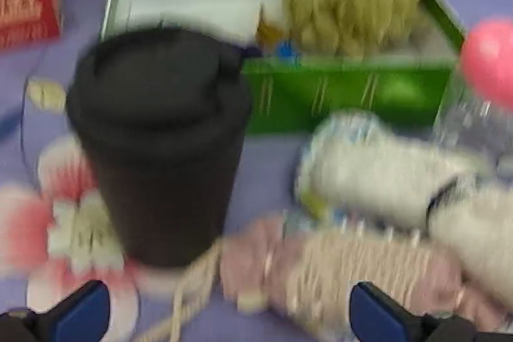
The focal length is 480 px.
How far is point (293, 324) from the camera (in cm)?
25.1
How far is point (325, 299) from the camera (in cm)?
21.5
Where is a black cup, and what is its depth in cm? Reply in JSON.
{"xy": [159, 103], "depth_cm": 19.0}
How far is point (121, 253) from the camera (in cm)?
28.0
